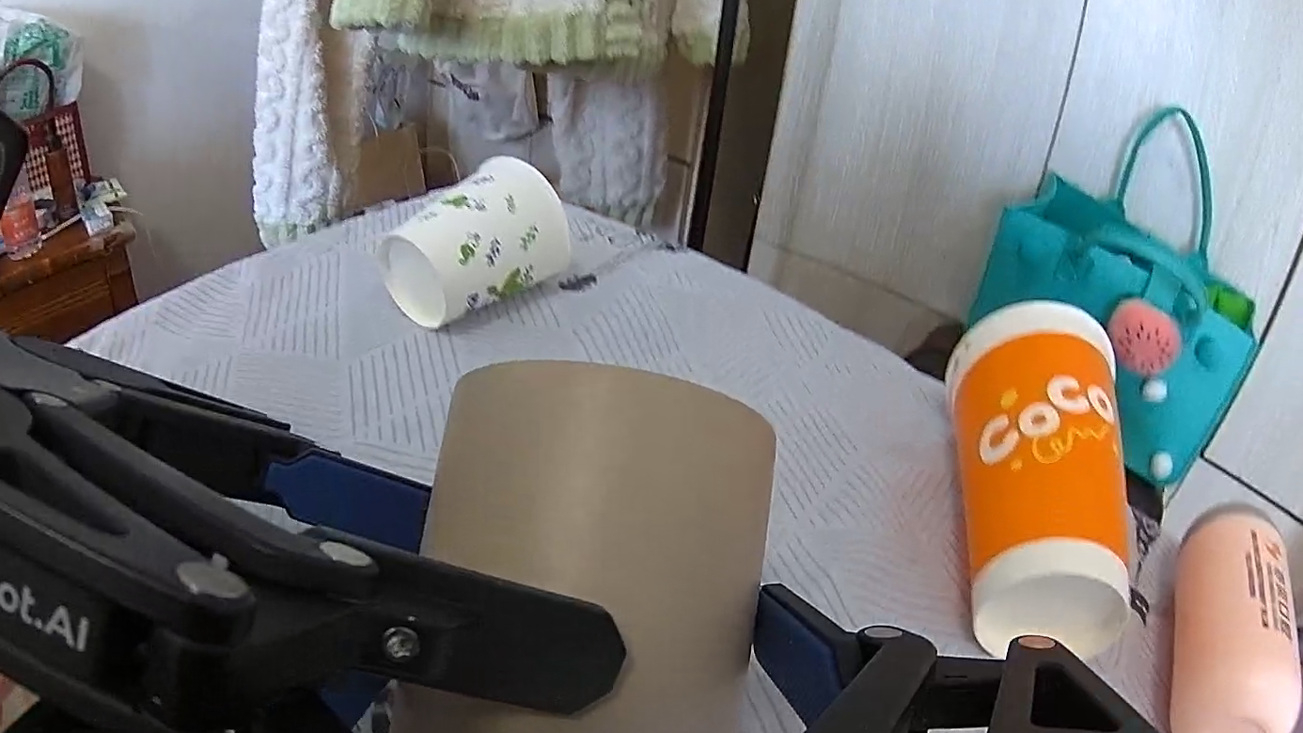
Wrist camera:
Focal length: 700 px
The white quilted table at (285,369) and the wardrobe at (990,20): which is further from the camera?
The wardrobe is the farther one.
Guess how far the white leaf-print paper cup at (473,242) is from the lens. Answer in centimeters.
32.2 cm from the camera.
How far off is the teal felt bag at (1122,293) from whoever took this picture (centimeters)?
It's 49.6 cm away.
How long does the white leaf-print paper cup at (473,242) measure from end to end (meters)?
0.101 m end to end.
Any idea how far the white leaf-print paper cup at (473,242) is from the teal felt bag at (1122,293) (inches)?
Roughly 23.2 in.
